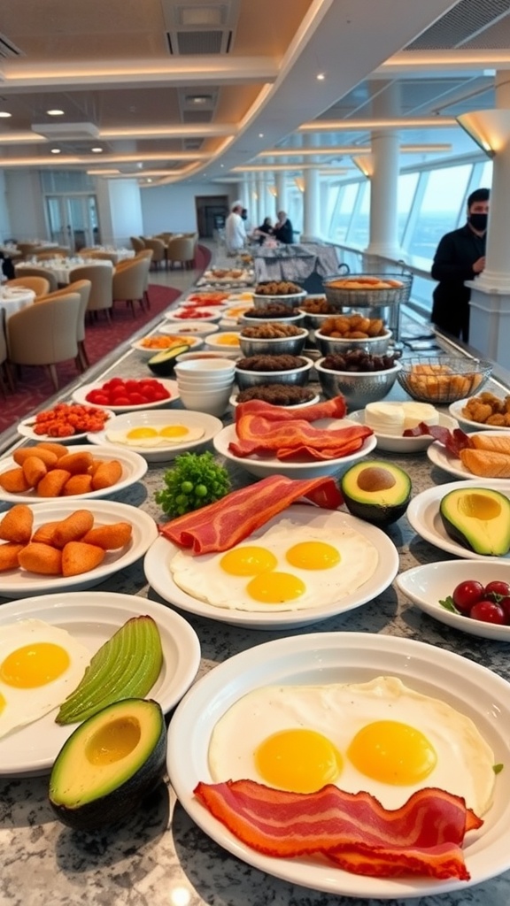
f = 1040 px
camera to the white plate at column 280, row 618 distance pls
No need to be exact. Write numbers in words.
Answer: One hundred centimetres.
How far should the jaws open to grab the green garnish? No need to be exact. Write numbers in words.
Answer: Nine centimetres.
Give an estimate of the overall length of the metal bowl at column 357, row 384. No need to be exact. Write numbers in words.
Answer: Twelve centimetres.
